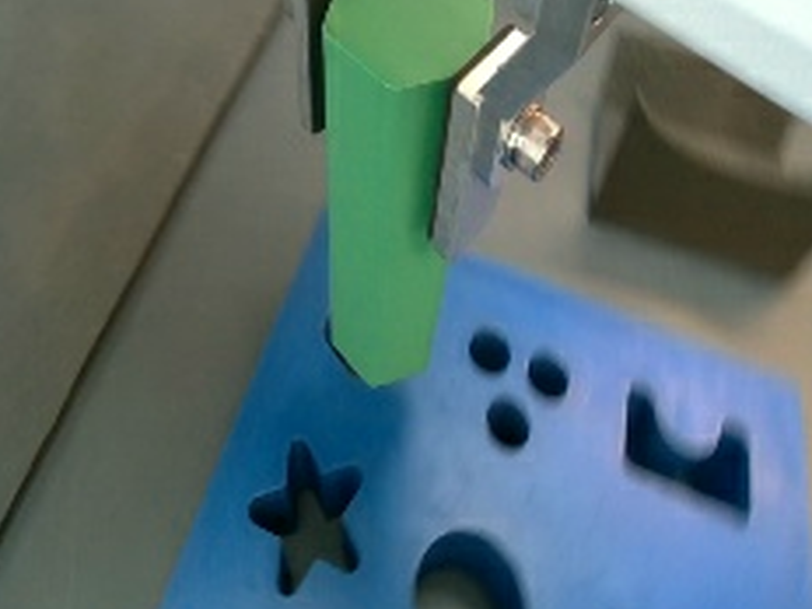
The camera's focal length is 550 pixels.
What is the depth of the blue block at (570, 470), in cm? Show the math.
Physical size ≈ 24.2 cm
Endpoints: (218, 470), (803, 470)
Size in the image = 803 − 218 = 585 px
Distance = focal length × physical size / size in the image = 550 × 24.2 / 585 = 22.8 cm
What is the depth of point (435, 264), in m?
0.162
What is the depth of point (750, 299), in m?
0.320
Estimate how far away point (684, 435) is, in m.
0.231
